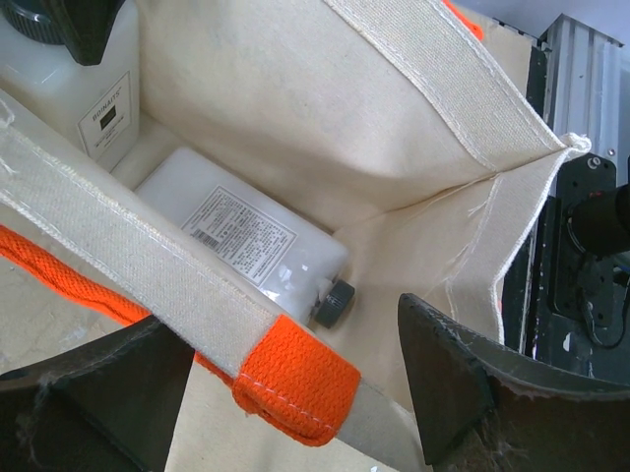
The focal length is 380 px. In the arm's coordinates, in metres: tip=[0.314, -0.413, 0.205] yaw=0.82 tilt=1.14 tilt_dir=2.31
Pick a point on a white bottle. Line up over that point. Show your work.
White bottle: at (287, 258)
Where the gripper would land: (265, 333)
Gap right in the image ≈ 0.009 m
Gap up in the image ≈ 0.048 m
Image right, in the arm's axes = (cos(yaw), sin(yaw)) = (cos(0.82), sin(0.82)) = (0.682, 0.731)
Image up, in the arm's axes = (-sin(yaw), cos(yaw)) = (-0.731, 0.682)
Move = gap right × image right + gap up × image up = 0.009 × (0.682, 0.731) + 0.048 × (-0.731, 0.682) = (-0.029, 0.039) m
New position = tip + move = (0.314, -0.413) + (-0.029, 0.039) = (0.285, -0.374) m
Distance to move = √((-0.029)² + 0.039²) = 0.049 m
Lined up already (within 0.02 m)? 0.049 ≥ 0.02, so no
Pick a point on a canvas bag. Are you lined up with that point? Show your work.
Canvas bag: at (368, 113)
Where the gripper would land: (265, 333)
Gap right in the image ≈ 0.041 m
Gap up in the image ≈ 0.110 m
Image right, in the arm's axes = (cos(yaw), sin(yaw)) = (cos(0.82), sin(0.82)) = (0.682, 0.731)
Image up, in the arm's axes = (-sin(yaw), cos(yaw)) = (-0.731, 0.682)
Move = gap right × image right + gap up × image up = 0.041 × (0.682, 0.731) + 0.110 × (-0.731, 0.682) = (-0.052, 0.105) m
New position = tip + move = (0.314, -0.413) + (-0.052, 0.105) = (0.262, -0.308) m
Distance to move = √((-0.052)² + 0.105²) = 0.117 m
Lined up (within 0.02 m)? 0.117 ≥ 0.02, so no
